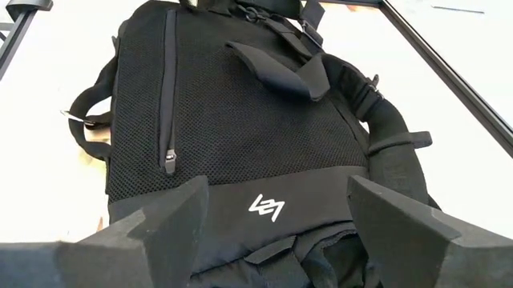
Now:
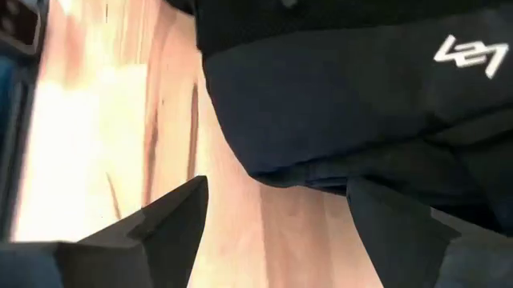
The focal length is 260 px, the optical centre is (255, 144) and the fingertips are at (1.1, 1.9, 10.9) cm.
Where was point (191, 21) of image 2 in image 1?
[103, 165]
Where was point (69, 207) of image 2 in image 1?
out of view
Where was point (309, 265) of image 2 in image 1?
out of view
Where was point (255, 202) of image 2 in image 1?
out of view
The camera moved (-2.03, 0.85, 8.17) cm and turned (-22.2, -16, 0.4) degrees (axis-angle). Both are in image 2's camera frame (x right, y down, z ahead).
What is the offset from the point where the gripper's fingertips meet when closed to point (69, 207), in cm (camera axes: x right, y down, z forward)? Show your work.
Same point in image 1: out of view, so can't triangulate
Depth by eye ≈ 19.6 cm
Right of the camera ≈ -14.2 cm
Down from the camera ≈ 4.8 cm
Offset = (right, down, depth) - fingertips = (-14.2, 4.8, 19.6) - (1.1, 1.9, 10.9) = (-15.3, 2.9, 8.7) cm
Between the fingers? no
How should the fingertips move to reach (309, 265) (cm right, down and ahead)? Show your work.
Same point in image 1: out of view, so can't triangulate
Depth by eye ≈ 17.6 cm
Right of the camera = (x - centre x) × depth / focal length = (309 - 255) × 17.6 / 260 = 3.7 cm
Down from the camera = (y - centre y) × depth / focal length = (265 - 144) × 17.6 / 260 = 8.2 cm
Offset = (right, down, depth) - fingertips = (3.7, 8.2, 17.6) - (1.1, 1.9, 10.9) = (2.6, 6.3, 6.7) cm
Between the fingers? no
